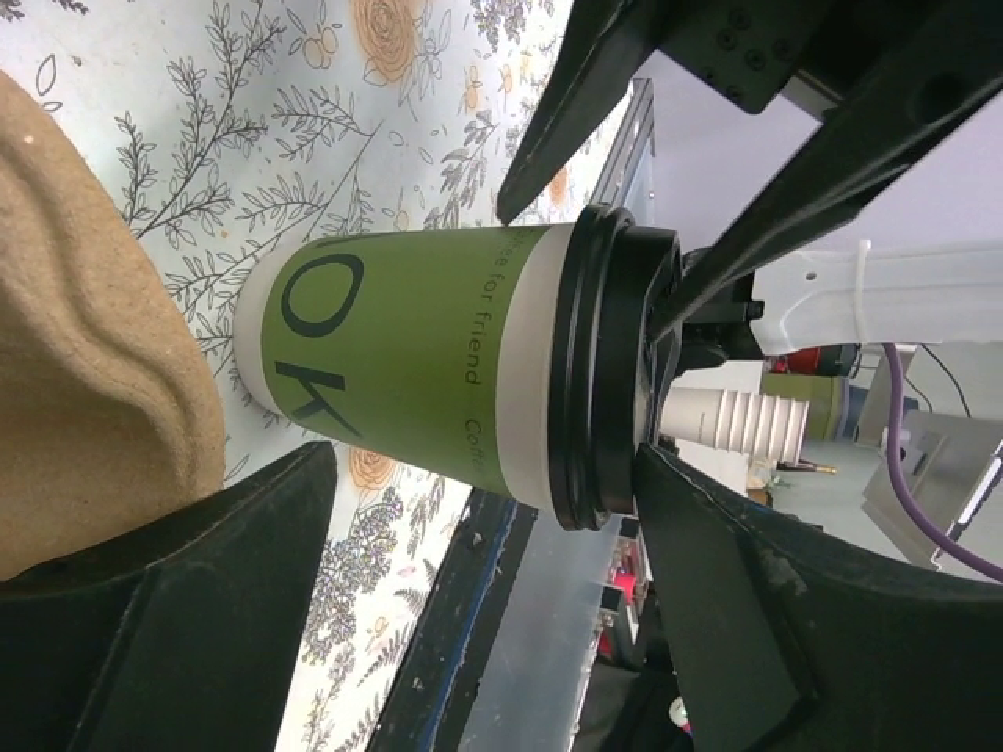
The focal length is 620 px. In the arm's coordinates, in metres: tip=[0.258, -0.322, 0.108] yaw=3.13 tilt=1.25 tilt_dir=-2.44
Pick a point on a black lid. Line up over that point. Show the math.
Black lid: at (607, 383)
Going straight down, the gripper lands at: (483, 455)
Offset right in the image: about 0.003 m
Offset up in the image: about 0.020 m
Image right, in the arm's axes = (cos(yaw), sin(yaw)) = (cos(3.13), sin(3.13)) = (-1.000, 0.012)
Image up, in the arm's axes = (-sin(yaw), cos(yaw)) = (-0.012, -1.000)
Move = offset right * image right + offset up * image up = 0.003 * (-1.000, 0.012) + 0.020 * (-0.012, -1.000) = (-0.003, -0.020) m
Target = tip + move = (0.258, -0.322) + (-0.003, -0.020) = (0.255, -0.342) m
Length of the move = sqrt((-0.003)^2 + (-0.020)^2) = 0.02022 m
Lined up already (within 0.02 m)? 0.02022 >= 0.02, so no
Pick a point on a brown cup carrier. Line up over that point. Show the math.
Brown cup carrier: at (110, 400)
Going straight down, the gripper lands at: (483, 455)
Offset right in the image: about -0.076 m
Offset up in the image: about 0.028 m
Image right, in the arm's axes = (cos(yaw), sin(yaw)) = (cos(3.13), sin(3.13)) = (-1.000, 0.012)
Image up, in the arm's axes = (-sin(yaw), cos(yaw)) = (-0.012, -1.000)
Move = offset right * image right + offset up * image up = -0.076 * (-1.000, 0.012) + 0.028 * (-0.012, -1.000) = (0.076, -0.029) m
Target = tip + move = (0.258, -0.322) + (0.076, -0.029) = (0.334, -0.351) m
Length of the move = sqrt(0.076^2 + (-0.029)^2) = 0.081 m
Lined up already (within 0.02 m)? 0.081 >= 0.02, so no
